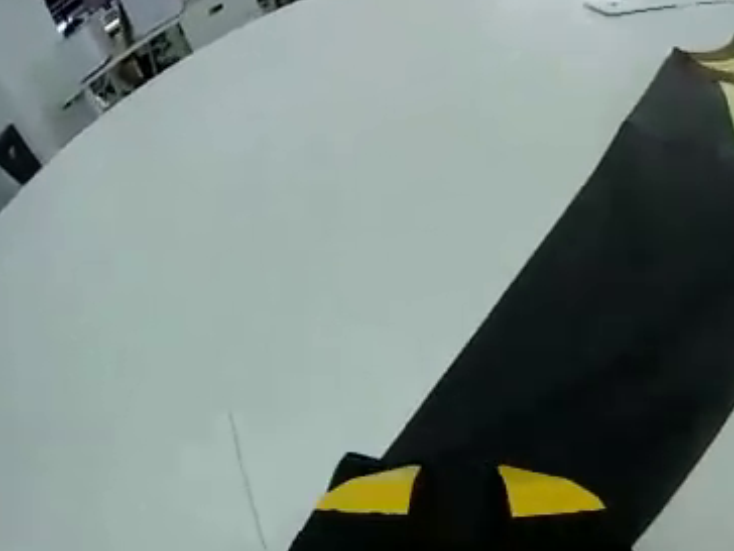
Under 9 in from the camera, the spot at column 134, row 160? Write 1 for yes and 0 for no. 0
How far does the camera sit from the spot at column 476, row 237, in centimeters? Around 21.7 cm
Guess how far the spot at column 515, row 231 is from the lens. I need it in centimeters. Around 21.0 cm
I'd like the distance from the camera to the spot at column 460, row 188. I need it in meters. Around 0.243 m
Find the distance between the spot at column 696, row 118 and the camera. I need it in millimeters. Around 215 mm
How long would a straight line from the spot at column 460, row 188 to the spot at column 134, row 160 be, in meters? Around 0.445 m
